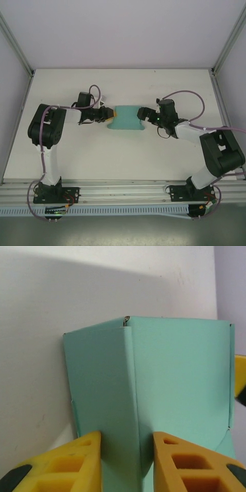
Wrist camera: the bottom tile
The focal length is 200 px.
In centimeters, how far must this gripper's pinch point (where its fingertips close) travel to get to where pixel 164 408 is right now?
2.4

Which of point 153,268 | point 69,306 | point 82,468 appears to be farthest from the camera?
point 153,268

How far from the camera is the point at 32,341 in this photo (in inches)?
3.40

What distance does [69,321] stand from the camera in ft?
0.342

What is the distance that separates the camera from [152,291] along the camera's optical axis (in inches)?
7.63

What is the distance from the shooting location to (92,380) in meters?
0.087

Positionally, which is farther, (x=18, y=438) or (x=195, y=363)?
(x=195, y=363)

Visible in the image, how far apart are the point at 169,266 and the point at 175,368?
0.183 metres

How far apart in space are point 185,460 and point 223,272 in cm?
66.2

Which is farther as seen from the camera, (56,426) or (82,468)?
(56,426)

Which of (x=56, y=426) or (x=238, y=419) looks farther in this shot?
(x=238, y=419)

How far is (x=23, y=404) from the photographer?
82mm

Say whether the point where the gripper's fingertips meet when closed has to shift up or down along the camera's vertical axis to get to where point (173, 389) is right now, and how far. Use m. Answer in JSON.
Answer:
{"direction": "up", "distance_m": 0.024}

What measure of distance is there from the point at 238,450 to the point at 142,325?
82.8 cm

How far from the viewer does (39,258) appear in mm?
89

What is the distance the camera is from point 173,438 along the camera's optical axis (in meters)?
0.082

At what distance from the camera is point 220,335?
0.513ft

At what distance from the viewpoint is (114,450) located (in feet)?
0.281

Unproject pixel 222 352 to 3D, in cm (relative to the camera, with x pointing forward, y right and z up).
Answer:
(16.1, 8.0, 1.3)

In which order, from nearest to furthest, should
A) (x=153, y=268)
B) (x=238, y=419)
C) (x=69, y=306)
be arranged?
(x=69, y=306) < (x=153, y=268) < (x=238, y=419)

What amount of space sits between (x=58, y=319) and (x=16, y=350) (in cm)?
2.7

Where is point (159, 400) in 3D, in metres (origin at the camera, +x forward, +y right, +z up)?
(0.091, 0.017, -0.014)

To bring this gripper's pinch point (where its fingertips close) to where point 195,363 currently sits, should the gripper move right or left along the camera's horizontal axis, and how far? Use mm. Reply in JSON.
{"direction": "right", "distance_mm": 41}

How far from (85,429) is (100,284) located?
0.286 ft

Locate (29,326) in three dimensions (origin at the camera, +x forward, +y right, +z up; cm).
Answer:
(8.5, -4.0, 1.8)

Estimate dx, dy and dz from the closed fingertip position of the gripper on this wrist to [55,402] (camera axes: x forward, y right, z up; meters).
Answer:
(0.003, -0.034, 0.019)
